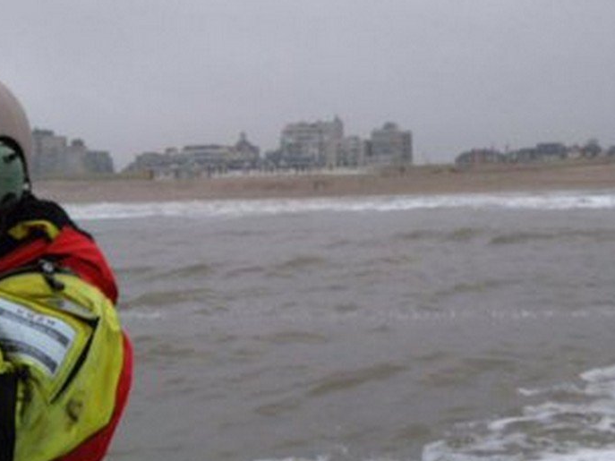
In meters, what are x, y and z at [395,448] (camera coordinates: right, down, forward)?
(0.68, 1.71, 6.73)

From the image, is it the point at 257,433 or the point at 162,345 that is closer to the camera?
the point at 257,433

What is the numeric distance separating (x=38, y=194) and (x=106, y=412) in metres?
0.52

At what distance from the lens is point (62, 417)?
1336 millimetres

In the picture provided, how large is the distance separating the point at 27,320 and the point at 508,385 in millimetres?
7641

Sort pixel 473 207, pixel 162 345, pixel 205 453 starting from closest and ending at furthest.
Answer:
1. pixel 205 453
2. pixel 162 345
3. pixel 473 207

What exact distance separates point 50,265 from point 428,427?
6.17 meters

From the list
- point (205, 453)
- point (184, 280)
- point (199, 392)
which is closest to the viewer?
point (205, 453)

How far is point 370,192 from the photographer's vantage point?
60.3 metres

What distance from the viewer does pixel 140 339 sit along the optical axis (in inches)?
475

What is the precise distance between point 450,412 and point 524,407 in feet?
2.18

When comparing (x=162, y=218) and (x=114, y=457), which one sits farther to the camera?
(x=162, y=218)

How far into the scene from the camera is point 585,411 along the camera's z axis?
7418mm

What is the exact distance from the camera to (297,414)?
7.94 meters

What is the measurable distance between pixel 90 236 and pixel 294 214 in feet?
134

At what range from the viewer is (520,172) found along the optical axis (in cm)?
7783

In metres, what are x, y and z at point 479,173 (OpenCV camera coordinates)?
(15.58, -5.21, 78.44)

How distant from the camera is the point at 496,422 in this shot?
7.23 meters

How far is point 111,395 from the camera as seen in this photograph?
1.43 m

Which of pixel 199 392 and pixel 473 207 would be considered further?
pixel 473 207

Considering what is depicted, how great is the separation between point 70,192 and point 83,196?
5.25m

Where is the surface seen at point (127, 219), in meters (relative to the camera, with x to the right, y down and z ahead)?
(-8.72, -0.51, 43.49)

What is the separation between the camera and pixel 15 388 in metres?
1.28
